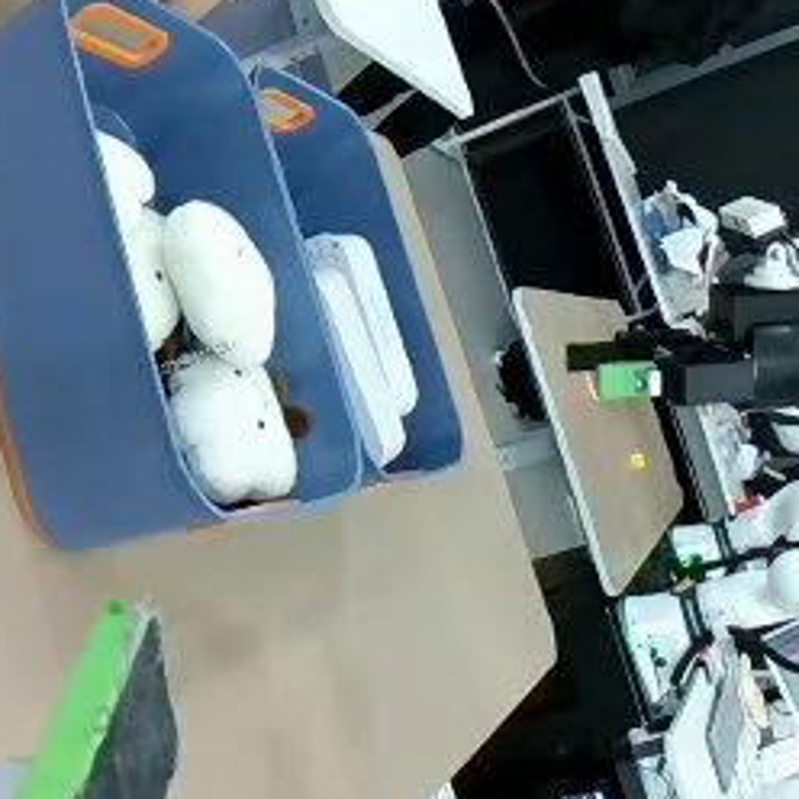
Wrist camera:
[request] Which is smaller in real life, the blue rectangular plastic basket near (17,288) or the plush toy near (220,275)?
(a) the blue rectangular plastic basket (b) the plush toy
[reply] b
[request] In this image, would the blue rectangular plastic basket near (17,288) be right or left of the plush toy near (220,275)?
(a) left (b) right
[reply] a
